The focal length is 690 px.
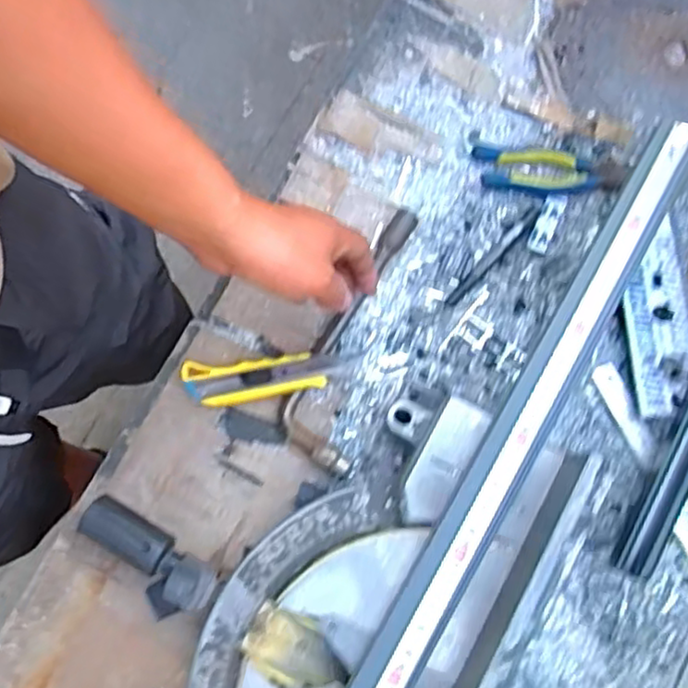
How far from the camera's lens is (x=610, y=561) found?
0.601 metres

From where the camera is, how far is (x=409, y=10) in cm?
71.5

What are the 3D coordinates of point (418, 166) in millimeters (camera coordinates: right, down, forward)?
(75, -179, 692)

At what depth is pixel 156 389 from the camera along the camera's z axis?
0.648m

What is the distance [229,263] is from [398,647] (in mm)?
304

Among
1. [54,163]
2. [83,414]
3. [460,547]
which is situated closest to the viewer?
[54,163]

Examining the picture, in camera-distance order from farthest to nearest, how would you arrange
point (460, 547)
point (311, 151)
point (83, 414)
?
1. point (83, 414)
2. point (311, 151)
3. point (460, 547)

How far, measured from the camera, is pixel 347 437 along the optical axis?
2.088 feet

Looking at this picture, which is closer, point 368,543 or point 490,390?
point 368,543

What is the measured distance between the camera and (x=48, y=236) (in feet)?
1.980

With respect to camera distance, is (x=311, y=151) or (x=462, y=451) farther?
(x=311, y=151)

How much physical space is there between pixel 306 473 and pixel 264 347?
12.5 cm

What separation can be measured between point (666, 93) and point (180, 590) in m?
0.679

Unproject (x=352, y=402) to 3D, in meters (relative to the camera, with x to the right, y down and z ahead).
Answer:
(0.008, 0.055, 0.644)

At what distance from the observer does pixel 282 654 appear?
21.52 inches

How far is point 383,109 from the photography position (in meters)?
0.700

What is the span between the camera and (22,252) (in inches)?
22.81

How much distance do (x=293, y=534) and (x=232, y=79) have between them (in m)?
1.293

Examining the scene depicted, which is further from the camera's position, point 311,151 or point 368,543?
point 311,151

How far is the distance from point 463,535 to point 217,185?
1.028 feet

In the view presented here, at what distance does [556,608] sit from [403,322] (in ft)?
0.927

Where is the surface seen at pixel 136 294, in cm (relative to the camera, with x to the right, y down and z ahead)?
(-22.4, -5.3, 73.9)

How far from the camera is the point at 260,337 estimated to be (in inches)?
25.88
